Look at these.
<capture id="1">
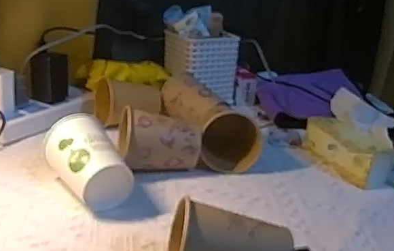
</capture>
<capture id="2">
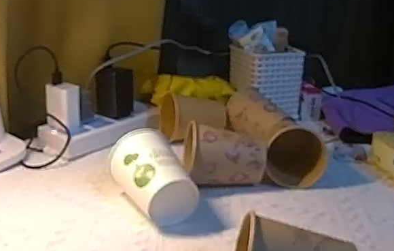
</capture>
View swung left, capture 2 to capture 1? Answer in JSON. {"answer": "no"}
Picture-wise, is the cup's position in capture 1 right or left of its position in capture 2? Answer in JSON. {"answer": "left"}
